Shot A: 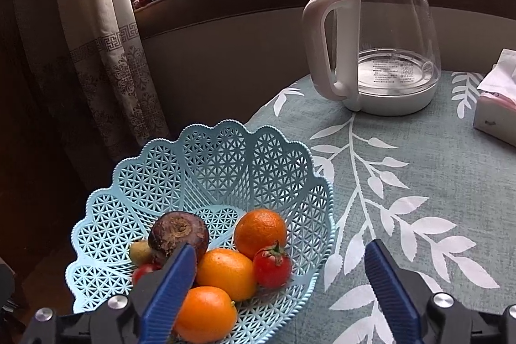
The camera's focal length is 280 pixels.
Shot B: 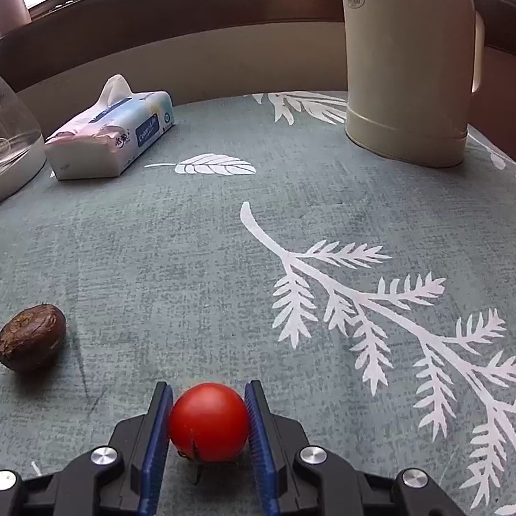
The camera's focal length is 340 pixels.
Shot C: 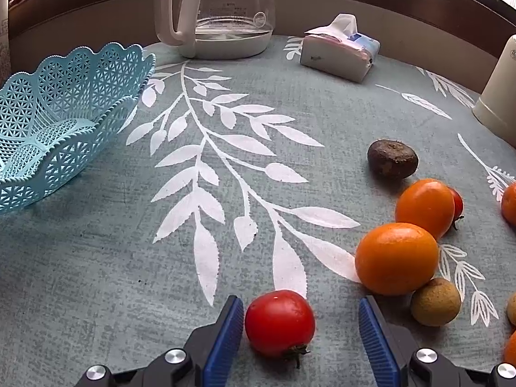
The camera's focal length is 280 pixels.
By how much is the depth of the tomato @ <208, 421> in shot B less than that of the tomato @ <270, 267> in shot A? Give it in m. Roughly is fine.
0.07 m
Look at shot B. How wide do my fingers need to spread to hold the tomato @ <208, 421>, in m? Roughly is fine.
~0.03 m
